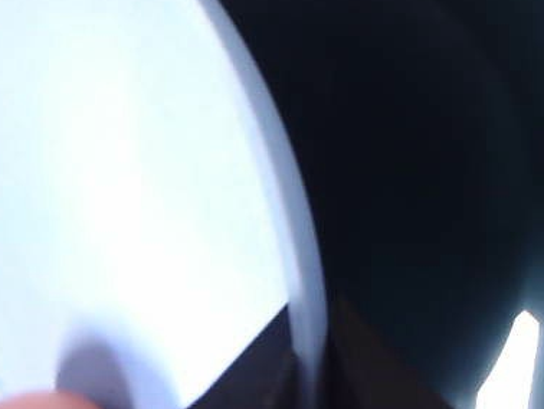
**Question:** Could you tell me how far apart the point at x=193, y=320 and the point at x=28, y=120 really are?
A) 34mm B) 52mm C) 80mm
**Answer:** C) 80mm

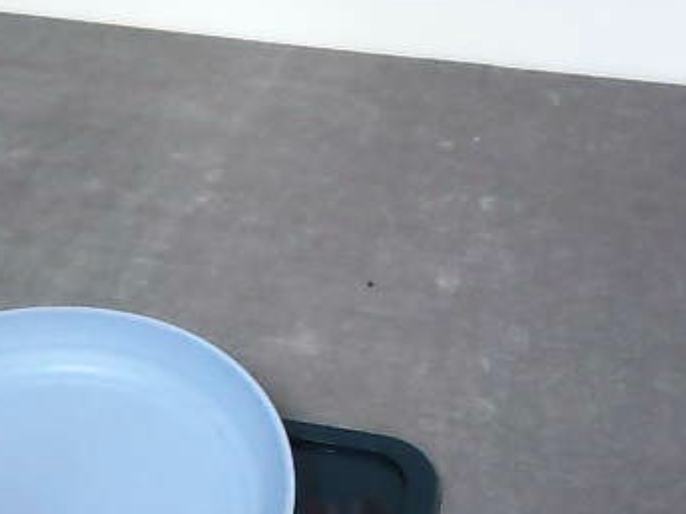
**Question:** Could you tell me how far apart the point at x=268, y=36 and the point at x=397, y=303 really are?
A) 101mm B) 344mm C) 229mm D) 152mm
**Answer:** B) 344mm

